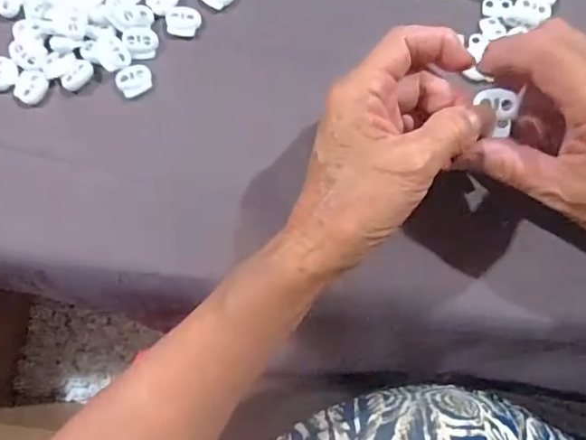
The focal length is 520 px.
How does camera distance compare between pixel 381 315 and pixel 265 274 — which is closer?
pixel 265 274

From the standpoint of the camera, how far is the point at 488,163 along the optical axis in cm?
25.4

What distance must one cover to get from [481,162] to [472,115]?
0.94 inches

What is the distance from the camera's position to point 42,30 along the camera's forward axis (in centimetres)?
35.4

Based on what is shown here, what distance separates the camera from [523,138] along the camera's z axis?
275mm

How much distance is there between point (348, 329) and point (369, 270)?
4.7 centimetres

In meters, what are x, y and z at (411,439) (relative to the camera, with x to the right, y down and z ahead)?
(0.070, 0.129, 0.295)

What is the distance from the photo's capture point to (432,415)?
308mm

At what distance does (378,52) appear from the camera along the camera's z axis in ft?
0.83

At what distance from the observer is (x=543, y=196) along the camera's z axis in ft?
0.81

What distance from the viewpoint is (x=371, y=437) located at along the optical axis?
0.30m

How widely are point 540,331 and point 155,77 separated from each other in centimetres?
28.9

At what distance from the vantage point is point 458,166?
10.33 inches

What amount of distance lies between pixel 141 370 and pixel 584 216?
9.03 inches

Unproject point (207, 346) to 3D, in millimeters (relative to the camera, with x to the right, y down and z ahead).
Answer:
(-40, 61, 253)

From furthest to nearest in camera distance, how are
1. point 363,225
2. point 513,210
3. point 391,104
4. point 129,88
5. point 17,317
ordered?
point 17,317
point 129,88
point 513,210
point 391,104
point 363,225

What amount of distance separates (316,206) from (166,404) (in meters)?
0.12

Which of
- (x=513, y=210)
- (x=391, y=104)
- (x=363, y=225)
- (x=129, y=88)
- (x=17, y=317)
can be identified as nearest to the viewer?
(x=363, y=225)

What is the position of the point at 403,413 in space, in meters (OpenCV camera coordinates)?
(0.070, 0.120, 0.315)

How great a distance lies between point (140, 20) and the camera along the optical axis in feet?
1.14

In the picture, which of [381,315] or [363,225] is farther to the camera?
[381,315]

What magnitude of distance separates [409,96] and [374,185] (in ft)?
0.23
